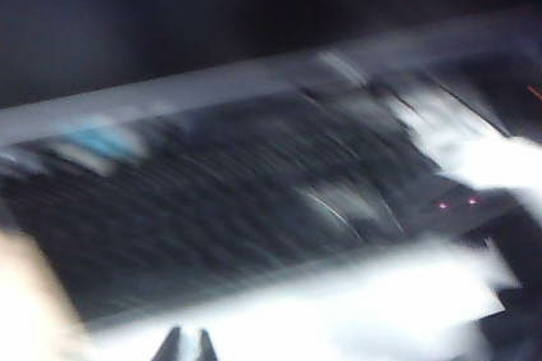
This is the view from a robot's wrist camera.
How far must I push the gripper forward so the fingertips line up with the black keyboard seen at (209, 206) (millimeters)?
291 mm
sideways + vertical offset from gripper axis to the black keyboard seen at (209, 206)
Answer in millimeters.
left 22 mm / down 208 mm
